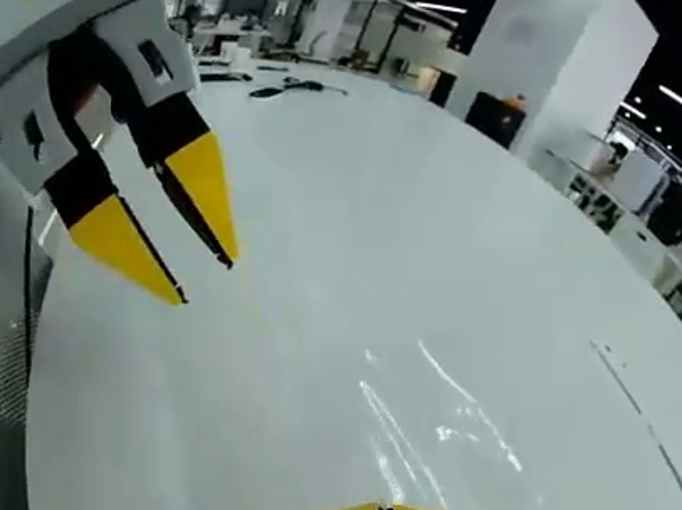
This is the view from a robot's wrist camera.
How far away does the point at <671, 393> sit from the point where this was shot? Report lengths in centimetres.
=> 35.2 centimetres.
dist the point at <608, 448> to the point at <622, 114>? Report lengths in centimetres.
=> 577.6 centimetres.
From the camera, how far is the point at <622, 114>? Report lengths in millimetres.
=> 3790 millimetres.
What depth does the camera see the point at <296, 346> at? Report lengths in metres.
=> 0.253 metres.
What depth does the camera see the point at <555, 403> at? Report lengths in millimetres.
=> 274 millimetres.
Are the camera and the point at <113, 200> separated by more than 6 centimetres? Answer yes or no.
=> Yes.
